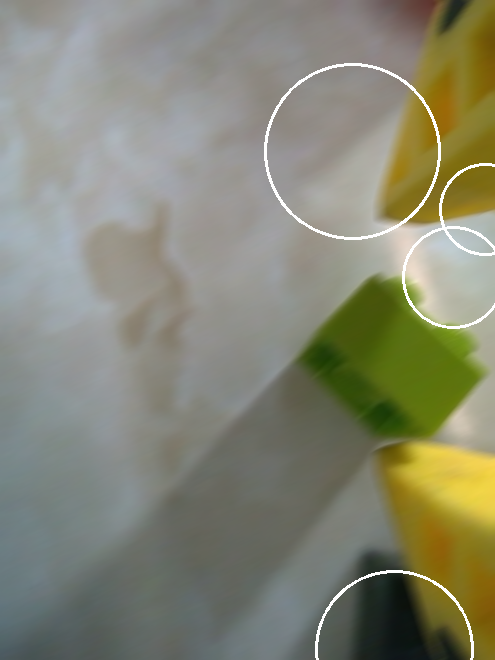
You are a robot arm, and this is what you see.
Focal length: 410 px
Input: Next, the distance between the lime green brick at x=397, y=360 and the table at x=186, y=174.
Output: 8.6 centimeters
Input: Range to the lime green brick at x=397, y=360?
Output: 8.7 centimeters
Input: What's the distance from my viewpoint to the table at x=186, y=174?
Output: 12.7 centimeters
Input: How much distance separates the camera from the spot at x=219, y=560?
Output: 10.2 centimeters
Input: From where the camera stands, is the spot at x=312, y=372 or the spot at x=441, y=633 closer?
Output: the spot at x=441, y=633
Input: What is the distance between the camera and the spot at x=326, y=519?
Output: 10.5 centimeters
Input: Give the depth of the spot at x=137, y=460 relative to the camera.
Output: 10.7 centimeters
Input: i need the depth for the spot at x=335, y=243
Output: 12.4 centimeters
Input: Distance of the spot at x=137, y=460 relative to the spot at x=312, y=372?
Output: 5.2 centimeters
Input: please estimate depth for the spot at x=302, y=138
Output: 13.2 centimeters
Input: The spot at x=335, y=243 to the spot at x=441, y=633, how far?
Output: 9.6 centimeters
